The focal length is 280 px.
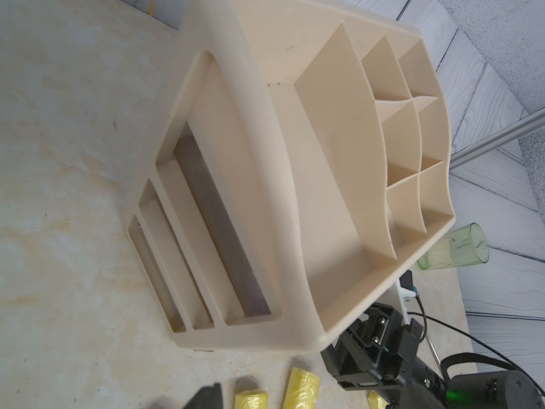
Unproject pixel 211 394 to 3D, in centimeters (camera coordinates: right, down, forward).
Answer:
(-1.8, 5.4, 8.3)

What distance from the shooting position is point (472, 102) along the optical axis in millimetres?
639

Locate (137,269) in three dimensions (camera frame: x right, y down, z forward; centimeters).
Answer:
(-14.9, 7.0, 33.1)

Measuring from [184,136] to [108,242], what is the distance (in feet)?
0.654

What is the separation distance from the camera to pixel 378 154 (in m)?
0.174

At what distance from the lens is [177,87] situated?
0.503 feet

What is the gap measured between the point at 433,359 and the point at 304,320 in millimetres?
608

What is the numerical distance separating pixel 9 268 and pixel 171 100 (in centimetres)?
24.3

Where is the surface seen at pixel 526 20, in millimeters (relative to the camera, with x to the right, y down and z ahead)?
(441, -298, 472)

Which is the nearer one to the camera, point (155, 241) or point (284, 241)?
point (284, 241)

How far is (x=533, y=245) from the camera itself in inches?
24.80

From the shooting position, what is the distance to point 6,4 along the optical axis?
361 mm

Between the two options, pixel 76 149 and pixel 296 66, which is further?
pixel 76 149

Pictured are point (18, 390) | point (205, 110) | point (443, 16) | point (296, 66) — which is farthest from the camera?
point (443, 16)

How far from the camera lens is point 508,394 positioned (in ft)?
0.628

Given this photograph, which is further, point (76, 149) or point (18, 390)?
point (76, 149)

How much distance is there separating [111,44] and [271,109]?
385 millimetres

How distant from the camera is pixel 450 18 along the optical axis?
1.554 feet

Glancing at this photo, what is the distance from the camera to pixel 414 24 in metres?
0.486

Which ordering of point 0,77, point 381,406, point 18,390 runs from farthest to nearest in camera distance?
point 381,406, point 0,77, point 18,390

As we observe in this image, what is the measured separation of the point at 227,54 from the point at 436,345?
0.697m

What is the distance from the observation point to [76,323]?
0.944ft

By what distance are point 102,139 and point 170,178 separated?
206 mm
